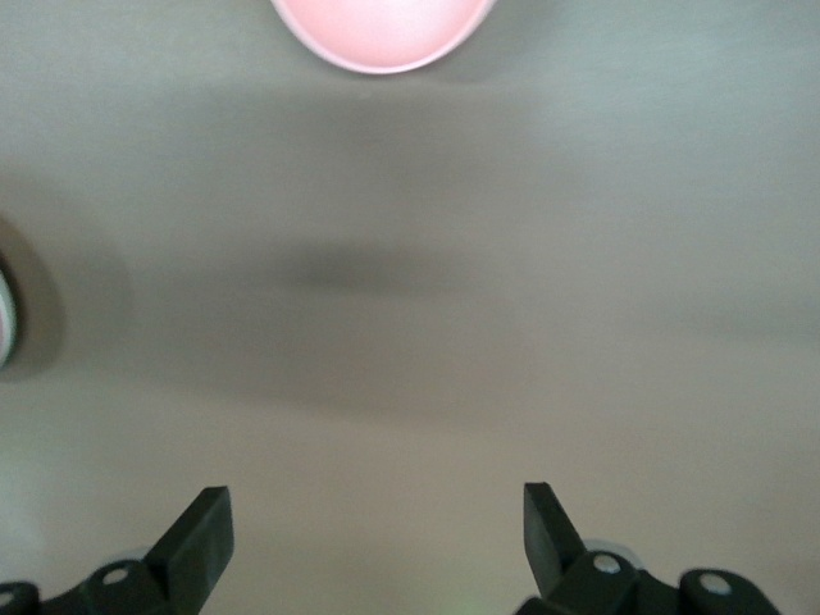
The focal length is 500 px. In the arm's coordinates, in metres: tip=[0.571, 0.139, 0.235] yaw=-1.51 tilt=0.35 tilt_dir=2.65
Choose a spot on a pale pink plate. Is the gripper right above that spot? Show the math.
Pale pink plate: pixel (379, 37)
Where the gripper would land: (454, 264)
Error right in the picture ≈ -0.051 m
Error up in the picture ≈ 0.153 m
Picture right, in the arm's axes = (cos(yaw), sin(yaw)) = (cos(-1.51), sin(-1.51)) = (0.061, -0.998)
Picture up, in the arm's axes = (-sin(yaw), cos(yaw)) = (0.998, 0.061)
Move = error right × picture right + error up × picture up = -0.051 × (0.061, -0.998) + 0.153 × (0.998, 0.061) = (0.150, 0.060) m
Goal = tip + move = (0.571, 0.139) + (0.150, 0.060) = (0.721, 0.199) m
Distance to move = √(0.150² + 0.060²) = 0.162 m
Lined up (within 0.02 m)? 0.162 ≥ 0.02, so no
